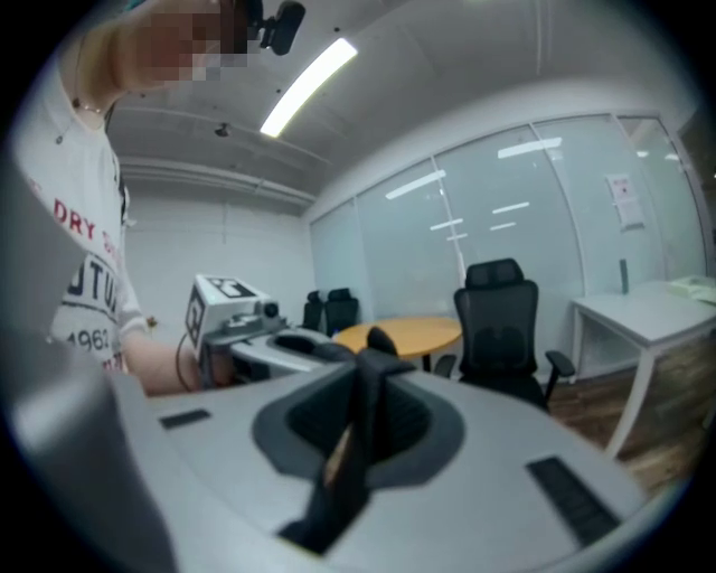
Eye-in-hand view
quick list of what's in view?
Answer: A person in a white printed shirt, a gripper in front, another handheld device with black-and-white markers, black office chairs, a round wooden table, a white table, frosted glass panels and a ceiling light.
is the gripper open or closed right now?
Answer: The gripper looks closed, with its dark fingers together.
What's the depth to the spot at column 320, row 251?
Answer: approximately 255 cm
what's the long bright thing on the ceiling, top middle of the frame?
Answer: A ceiling light
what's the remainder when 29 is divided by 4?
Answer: The remainder is 1, since 4 times 7 is 28.
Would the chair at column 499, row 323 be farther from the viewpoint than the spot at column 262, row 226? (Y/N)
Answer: N
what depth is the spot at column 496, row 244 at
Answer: approximately 115 cm
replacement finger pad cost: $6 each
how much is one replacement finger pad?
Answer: $6 each
